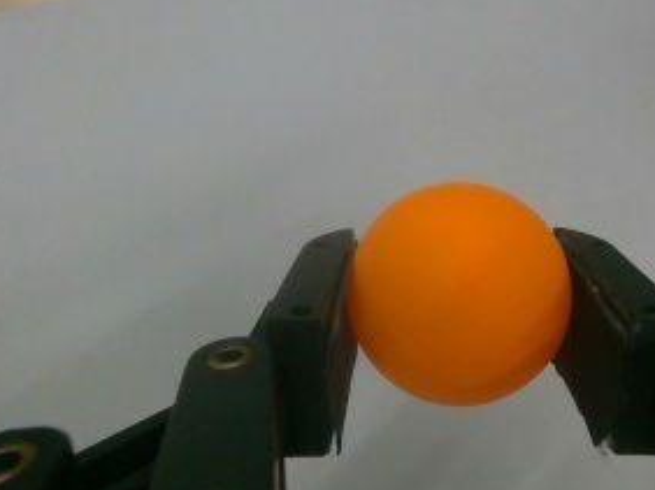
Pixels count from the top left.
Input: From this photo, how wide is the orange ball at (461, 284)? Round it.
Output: 4 centimetres
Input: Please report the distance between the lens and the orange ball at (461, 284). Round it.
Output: 7 centimetres
